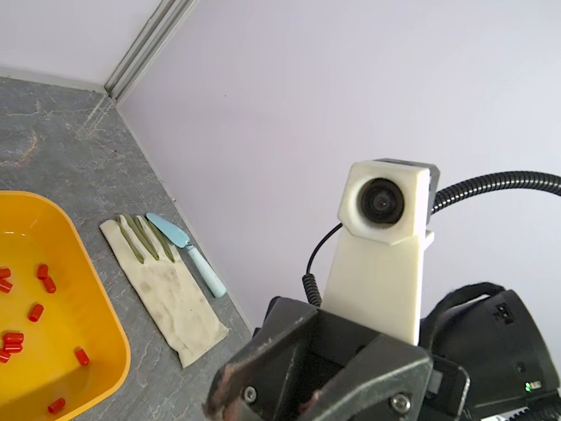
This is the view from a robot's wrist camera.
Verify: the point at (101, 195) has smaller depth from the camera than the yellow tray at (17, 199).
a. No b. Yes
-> a
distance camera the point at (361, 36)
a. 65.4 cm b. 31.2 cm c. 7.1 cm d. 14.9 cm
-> a
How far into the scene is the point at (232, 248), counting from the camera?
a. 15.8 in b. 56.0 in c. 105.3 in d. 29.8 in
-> d
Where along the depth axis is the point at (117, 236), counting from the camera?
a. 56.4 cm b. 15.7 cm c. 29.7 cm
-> a
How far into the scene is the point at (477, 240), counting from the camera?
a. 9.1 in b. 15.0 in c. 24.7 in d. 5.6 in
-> c
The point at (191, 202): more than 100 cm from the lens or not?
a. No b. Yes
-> a
